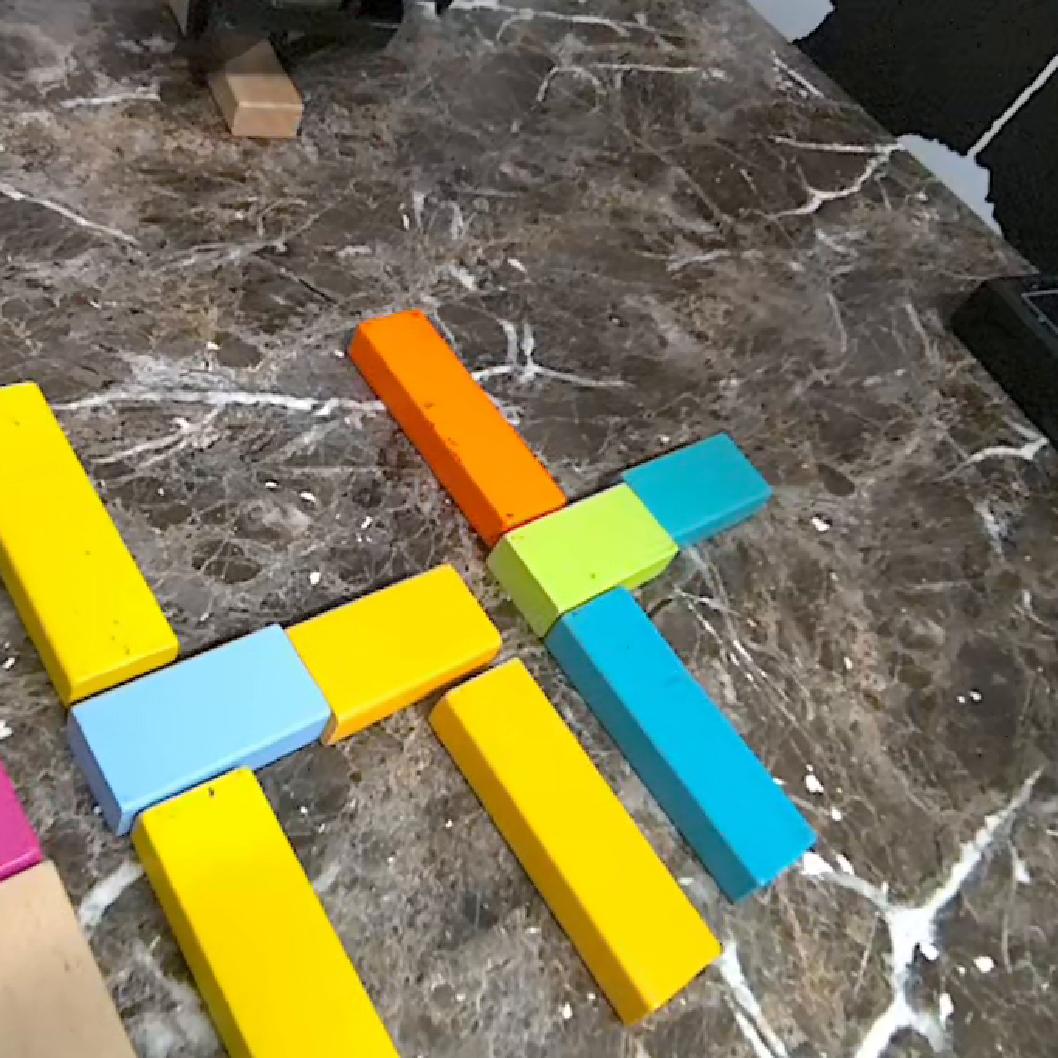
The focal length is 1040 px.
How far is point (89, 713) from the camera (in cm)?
25.0
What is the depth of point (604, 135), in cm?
52.9
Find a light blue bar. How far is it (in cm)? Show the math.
Position in the image: (220, 711)
Edges: (83, 777), (307, 670)
Size in the image = √((307 − 83)² + (777 − 670)²) = 248 px
True size ≈ 6.2 cm
Distance = focal length × true size ÷ size in the image = 1040 × 6.2 ÷ 248 = 26.0 cm
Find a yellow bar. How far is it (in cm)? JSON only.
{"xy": [45, 525], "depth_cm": 27.5}
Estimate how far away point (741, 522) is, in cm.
39.0
